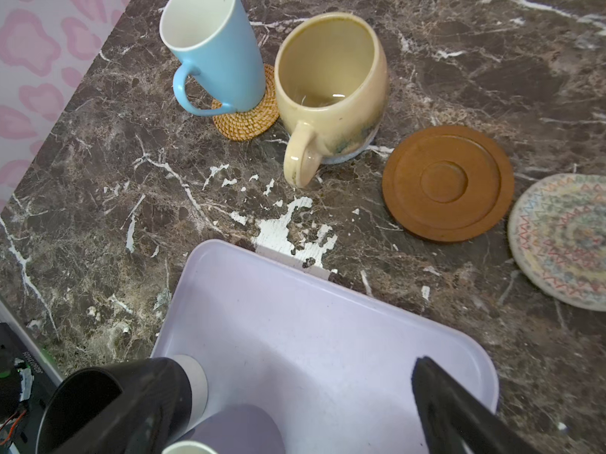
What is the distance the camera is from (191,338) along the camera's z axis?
280mm

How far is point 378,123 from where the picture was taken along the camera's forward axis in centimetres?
23.0

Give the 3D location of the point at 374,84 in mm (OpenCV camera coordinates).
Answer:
(55, -103, 200)

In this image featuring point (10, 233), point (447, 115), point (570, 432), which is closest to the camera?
point (570, 432)

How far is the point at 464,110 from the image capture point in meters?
0.267

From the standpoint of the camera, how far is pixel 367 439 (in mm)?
220

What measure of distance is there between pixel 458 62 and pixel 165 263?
0.398 m

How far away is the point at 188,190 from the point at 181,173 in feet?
0.092

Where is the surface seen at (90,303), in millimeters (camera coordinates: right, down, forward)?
(-284, 95, 329)

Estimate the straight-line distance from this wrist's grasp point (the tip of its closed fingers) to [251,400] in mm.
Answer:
197

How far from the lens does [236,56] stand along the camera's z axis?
252 millimetres

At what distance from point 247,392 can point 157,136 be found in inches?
13.40

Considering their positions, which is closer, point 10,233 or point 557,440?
point 557,440

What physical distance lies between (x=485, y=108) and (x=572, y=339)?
0.665 feet

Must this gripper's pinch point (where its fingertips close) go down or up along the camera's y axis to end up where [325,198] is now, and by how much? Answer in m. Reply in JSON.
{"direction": "up", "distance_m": 0.079}

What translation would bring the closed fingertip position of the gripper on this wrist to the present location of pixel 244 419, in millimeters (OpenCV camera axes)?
(-46, 107, 126)

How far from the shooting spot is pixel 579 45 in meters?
0.254

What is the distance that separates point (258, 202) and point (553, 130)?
293mm

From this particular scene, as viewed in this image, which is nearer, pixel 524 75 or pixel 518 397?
pixel 518 397

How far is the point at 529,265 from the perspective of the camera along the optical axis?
0.218 metres

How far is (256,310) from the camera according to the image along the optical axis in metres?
0.269

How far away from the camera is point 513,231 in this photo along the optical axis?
0.227 m

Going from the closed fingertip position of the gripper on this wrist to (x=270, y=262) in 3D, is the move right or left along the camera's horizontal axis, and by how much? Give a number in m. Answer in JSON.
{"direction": "left", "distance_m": 0.030}

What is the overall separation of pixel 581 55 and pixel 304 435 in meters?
0.420

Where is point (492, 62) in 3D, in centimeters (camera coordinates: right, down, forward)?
(19.4, -15.8, 27.1)

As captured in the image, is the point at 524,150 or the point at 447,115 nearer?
the point at 524,150

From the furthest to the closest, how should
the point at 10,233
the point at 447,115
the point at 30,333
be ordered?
the point at 10,233
the point at 30,333
the point at 447,115
